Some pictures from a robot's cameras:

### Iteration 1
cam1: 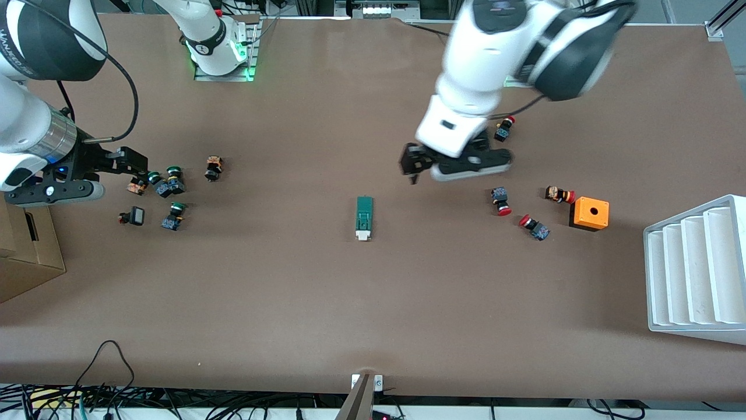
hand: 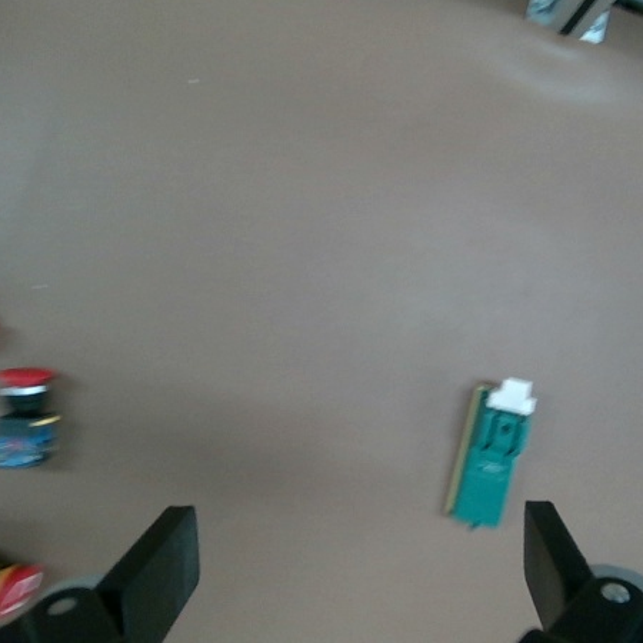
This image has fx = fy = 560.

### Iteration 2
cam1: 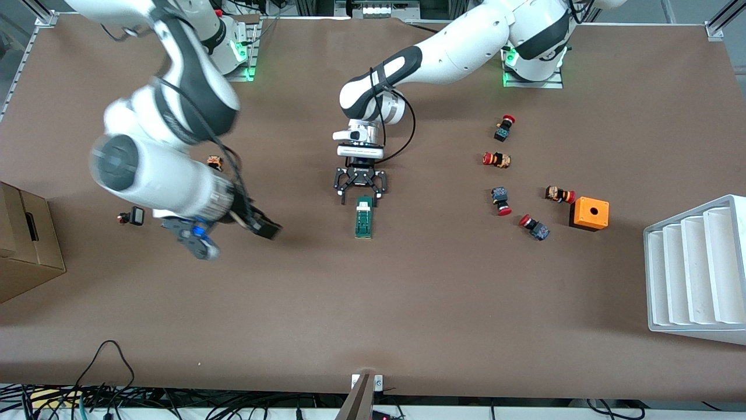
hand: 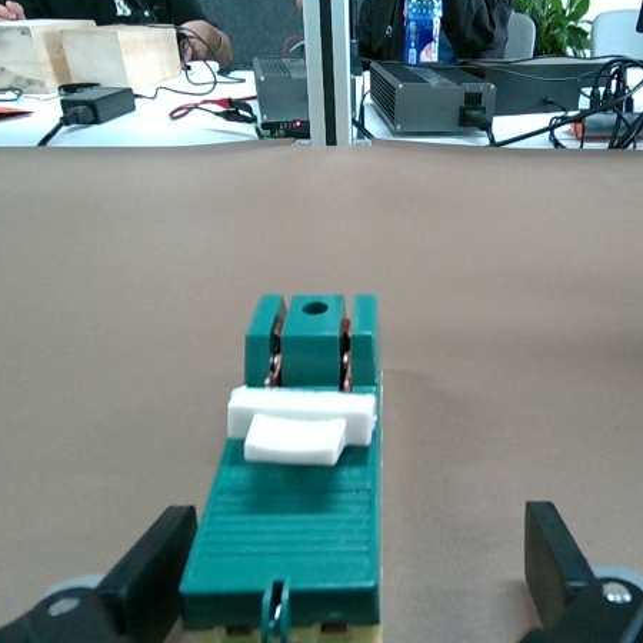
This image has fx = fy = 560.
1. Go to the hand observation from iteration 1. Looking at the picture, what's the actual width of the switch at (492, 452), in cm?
Best guess: 5.3cm.
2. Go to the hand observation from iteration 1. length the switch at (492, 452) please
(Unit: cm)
Roughly 13.6cm at its longest.
